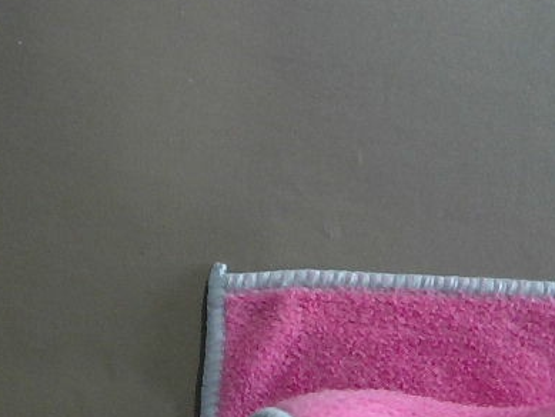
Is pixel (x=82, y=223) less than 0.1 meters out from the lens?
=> No.
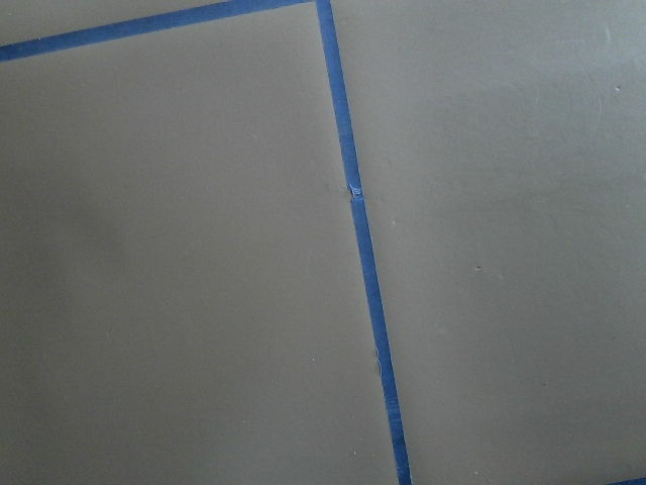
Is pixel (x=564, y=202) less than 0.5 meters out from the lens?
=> Yes.
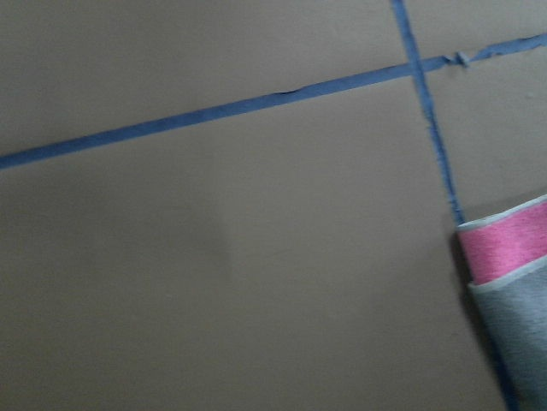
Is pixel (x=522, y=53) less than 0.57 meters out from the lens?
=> Yes.
